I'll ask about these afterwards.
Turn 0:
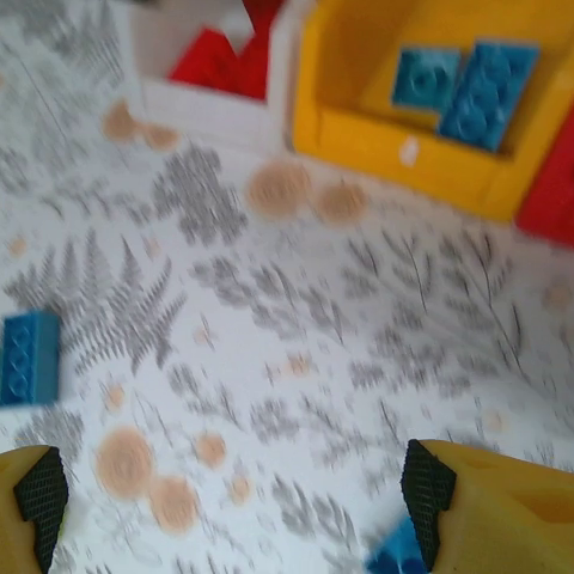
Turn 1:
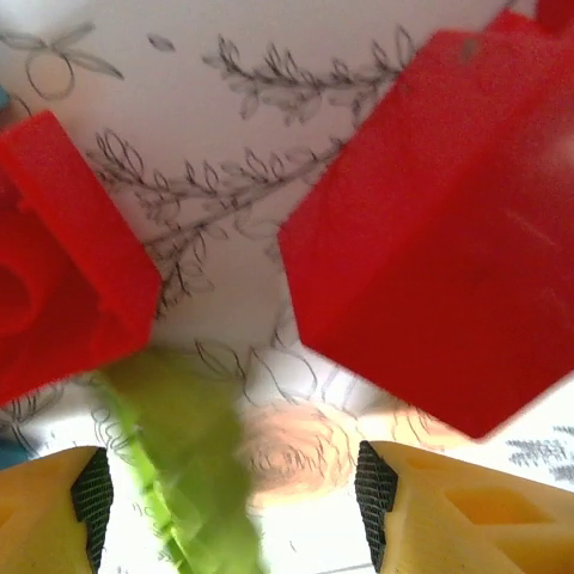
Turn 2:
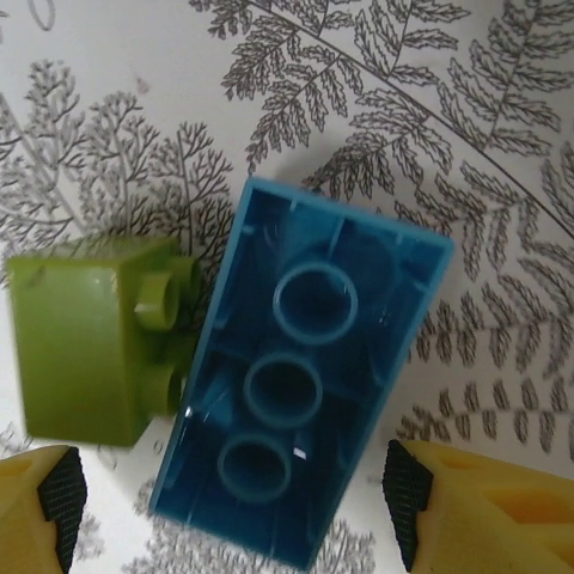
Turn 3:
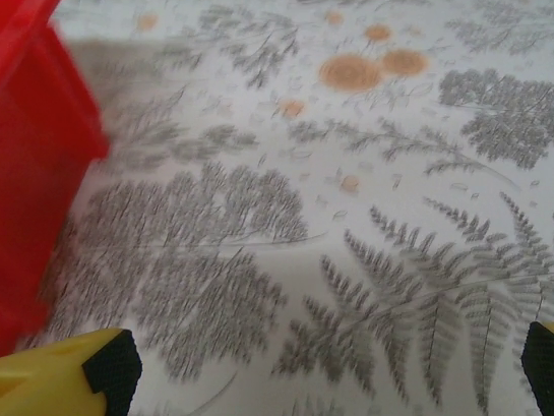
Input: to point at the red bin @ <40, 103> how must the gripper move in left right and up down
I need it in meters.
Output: 0.114 to the left; 0.039 up
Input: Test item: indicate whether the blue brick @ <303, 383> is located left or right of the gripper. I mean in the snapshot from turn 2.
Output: right
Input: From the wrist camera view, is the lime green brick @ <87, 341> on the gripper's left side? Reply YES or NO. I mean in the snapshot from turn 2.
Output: YES
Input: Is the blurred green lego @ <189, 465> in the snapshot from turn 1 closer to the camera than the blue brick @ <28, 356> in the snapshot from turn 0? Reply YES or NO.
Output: YES
